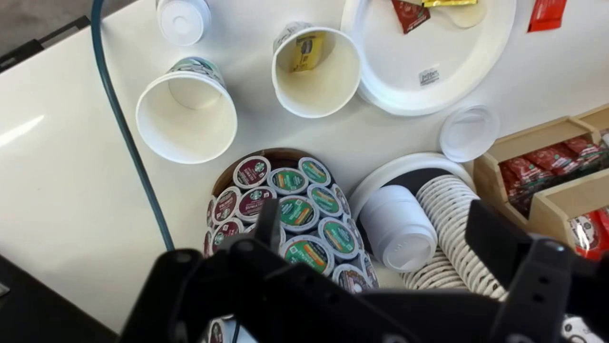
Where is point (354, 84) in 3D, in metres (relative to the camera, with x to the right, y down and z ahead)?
(0.048, -0.089, 0.349)

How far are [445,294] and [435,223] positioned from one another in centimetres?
45.3

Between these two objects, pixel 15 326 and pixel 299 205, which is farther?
pixel 15 326

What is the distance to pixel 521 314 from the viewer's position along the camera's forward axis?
77 millimetres

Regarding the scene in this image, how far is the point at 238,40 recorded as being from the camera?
1.334ft

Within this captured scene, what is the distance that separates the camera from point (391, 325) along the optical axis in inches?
2.90

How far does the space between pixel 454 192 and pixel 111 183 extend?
495 mm

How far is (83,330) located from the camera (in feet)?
1.852

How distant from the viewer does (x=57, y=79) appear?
0.394 meters

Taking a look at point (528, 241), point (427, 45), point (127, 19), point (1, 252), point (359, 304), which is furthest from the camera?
point (1, 252)

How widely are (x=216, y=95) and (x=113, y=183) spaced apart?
19.6cm

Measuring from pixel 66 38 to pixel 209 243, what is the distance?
0.890 feet

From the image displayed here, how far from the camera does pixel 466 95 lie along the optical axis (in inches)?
19.71

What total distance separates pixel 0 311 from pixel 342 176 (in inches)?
19.69

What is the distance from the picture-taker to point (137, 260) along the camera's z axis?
22.06 inches

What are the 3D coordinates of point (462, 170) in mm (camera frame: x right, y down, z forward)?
(249, -3, 559)

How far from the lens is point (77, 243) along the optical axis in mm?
517

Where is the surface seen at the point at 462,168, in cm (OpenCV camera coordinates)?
(25.0, -0.7, 55.9)

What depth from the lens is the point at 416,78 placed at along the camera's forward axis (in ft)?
1.569

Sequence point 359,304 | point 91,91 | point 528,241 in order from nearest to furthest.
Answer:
1. point 359,304
2. point 528,241
3. point 91,91

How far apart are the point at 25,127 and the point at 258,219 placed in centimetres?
43.0

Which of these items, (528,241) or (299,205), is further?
(299,205)

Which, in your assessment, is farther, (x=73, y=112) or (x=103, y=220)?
(x=103, y=220)
